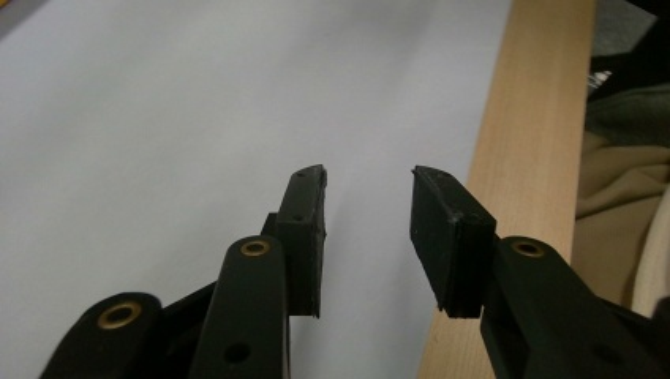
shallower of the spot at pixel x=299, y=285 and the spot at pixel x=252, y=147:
spot at pixel x=299, y=285
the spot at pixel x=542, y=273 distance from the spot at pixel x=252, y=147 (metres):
0.13
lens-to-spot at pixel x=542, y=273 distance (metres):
0.06
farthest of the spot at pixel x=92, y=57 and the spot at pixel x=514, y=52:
spot at pixel x=514, y=52
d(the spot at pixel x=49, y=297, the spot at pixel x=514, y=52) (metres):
0.27
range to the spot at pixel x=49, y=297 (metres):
0.13
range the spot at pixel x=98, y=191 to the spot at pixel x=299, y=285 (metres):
0.11
